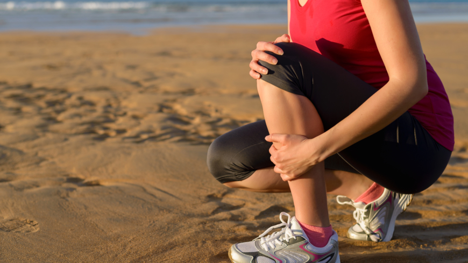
- Between the black capri legging @ <334, 103> and the white running shoe @ <376, 215>, how far is it?
1: 1 ft 2: 2 ft
- 1
- How much distance separates the camera from the black capri legging @ <334, 103>?
1: 2 ft 2: 3 ft 3: 6 ft 4: 1 ft
- 2
- Is the spot at pixel <310, 80> located more distant from the camera compared to the spot at pixel <51, 217>?
1: Yes 2: No
- 2
